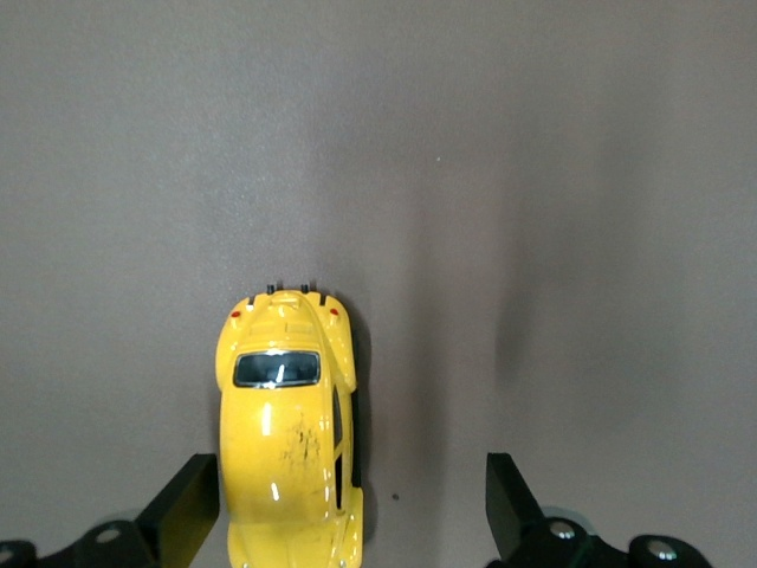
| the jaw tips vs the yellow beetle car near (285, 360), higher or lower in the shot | lower |
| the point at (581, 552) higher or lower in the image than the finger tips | lower |
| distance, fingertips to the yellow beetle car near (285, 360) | 5.5 cm |
